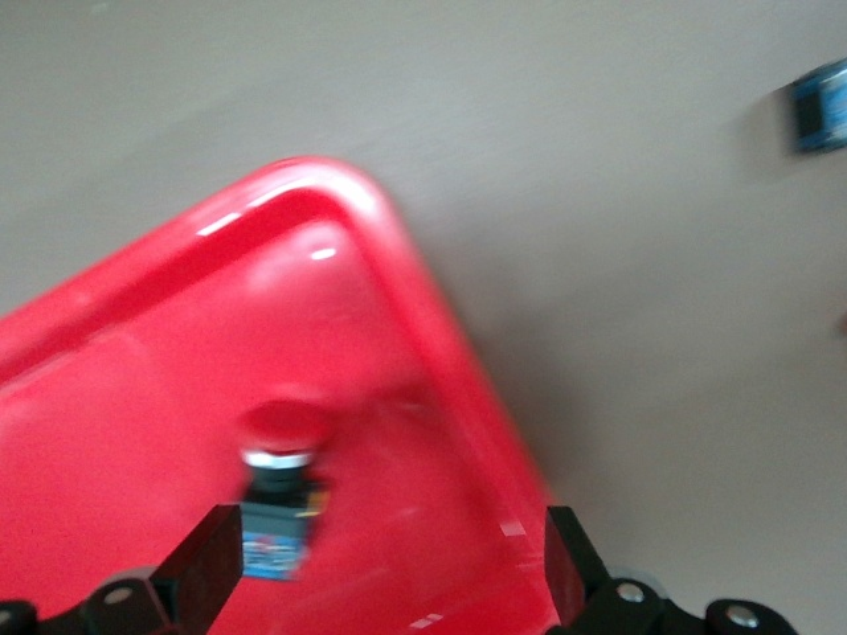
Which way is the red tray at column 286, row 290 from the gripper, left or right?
Left
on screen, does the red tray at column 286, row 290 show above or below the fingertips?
Above
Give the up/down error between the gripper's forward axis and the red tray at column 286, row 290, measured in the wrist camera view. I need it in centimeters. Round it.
7 cm up
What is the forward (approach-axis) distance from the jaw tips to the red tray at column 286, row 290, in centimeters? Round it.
Approximately 9 cm
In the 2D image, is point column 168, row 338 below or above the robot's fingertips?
Above
